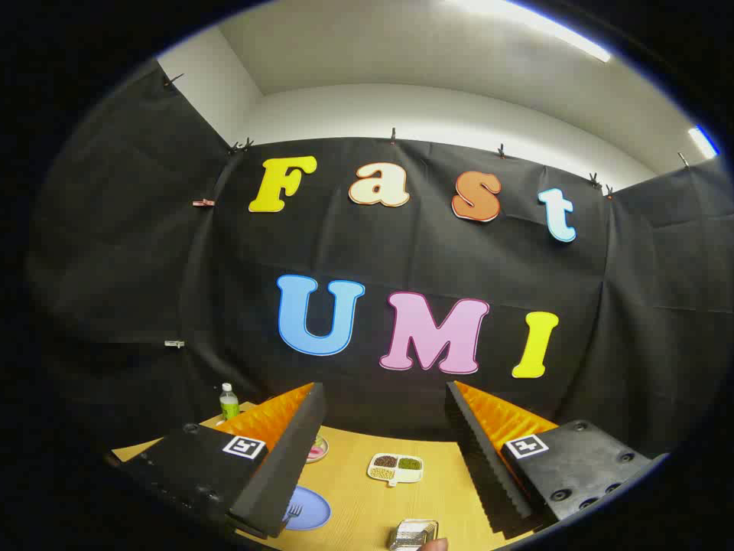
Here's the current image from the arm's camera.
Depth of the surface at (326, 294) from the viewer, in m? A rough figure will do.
0.93 meters
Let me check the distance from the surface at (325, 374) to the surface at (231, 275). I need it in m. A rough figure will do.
0.65 meters
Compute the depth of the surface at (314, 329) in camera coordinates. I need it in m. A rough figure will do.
0.91 meters
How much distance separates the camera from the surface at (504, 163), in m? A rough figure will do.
0.91 meters
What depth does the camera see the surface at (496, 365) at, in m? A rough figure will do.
0.76 meters
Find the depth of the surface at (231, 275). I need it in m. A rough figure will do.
1.03 meters
